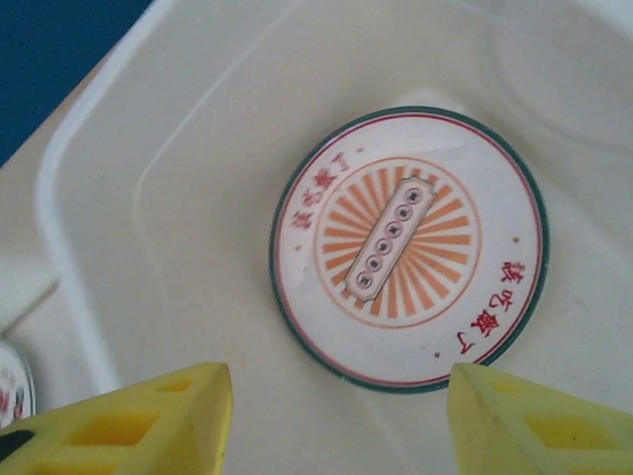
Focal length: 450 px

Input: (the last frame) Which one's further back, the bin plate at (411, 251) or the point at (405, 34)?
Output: The bin plate at (411, 251) sits farther back.
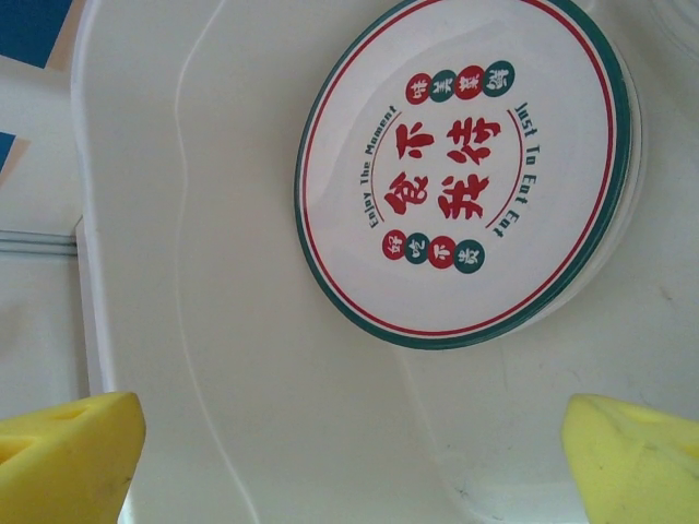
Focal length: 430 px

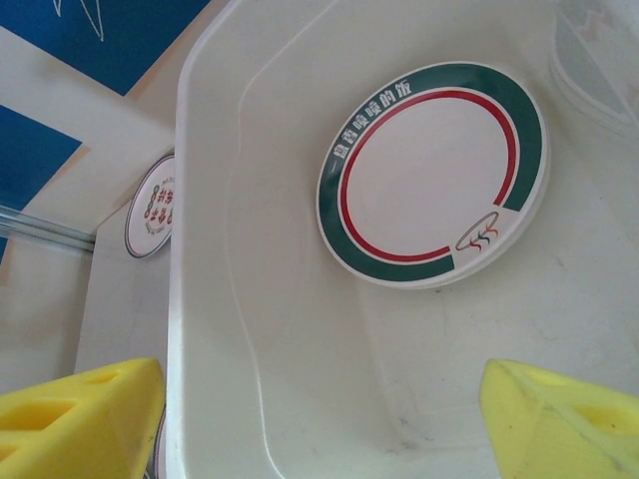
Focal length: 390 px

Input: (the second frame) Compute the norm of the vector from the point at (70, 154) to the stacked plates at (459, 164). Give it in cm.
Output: About 58 cm, straight-line.
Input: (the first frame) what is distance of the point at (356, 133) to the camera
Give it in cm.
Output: 32 cm, roughly.
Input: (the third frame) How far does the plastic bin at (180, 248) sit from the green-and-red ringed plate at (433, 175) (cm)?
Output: 19 cm or so.
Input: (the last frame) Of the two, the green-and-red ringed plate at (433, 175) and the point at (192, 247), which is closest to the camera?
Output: The nearer one is the point at (192, 247).
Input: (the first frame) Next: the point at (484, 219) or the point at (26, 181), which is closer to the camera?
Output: Going with the point at (484, 219).
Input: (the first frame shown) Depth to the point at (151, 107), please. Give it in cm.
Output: Around 23 cm.
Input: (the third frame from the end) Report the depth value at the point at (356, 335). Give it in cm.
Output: Depth: 31 cm.
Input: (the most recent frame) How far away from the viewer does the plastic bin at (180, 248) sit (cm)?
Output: Approximately 22 cm.
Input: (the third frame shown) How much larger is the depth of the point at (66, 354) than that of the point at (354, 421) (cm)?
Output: About 47 cm further away.
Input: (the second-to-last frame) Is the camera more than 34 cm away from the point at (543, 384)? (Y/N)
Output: N
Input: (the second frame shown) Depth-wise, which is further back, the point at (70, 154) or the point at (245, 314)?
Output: That's the point at (70, 154).
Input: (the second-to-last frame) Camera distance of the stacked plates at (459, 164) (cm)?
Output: 22 cm.
